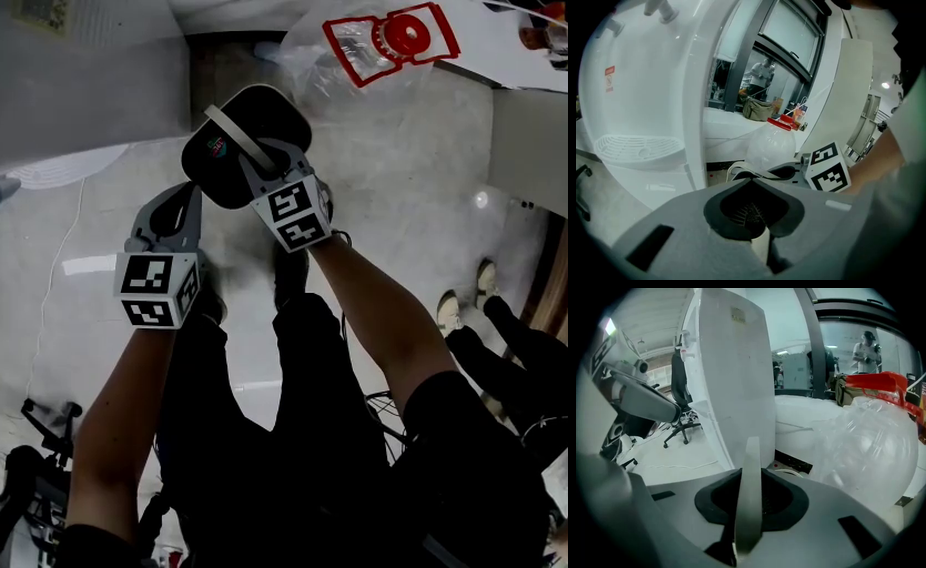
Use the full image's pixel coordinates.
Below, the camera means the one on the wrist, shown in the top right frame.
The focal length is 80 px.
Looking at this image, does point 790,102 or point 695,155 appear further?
point 790,102

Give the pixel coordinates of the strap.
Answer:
[738, 164]

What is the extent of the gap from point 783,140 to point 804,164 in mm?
213

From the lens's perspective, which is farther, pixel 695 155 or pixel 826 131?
pixel 826 131

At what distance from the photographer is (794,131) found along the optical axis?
814 mm

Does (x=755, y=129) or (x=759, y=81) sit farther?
(x=759, y=81)

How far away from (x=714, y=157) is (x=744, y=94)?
71.4cm

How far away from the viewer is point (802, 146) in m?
1.02

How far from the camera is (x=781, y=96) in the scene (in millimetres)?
1045

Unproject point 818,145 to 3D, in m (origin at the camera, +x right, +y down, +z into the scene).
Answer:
(0.815, 0.086, 0.842)

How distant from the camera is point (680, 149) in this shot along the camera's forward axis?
0.344ft

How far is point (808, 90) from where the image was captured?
2.912 ft

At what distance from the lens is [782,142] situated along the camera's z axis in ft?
1.20

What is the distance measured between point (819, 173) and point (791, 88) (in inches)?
50.75

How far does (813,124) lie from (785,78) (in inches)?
26.92

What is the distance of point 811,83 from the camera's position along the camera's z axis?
82.4 centimetres

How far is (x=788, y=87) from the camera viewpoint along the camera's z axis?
988mm

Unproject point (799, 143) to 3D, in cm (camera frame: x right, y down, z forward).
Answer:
(62.3, 7.7, 97.5)
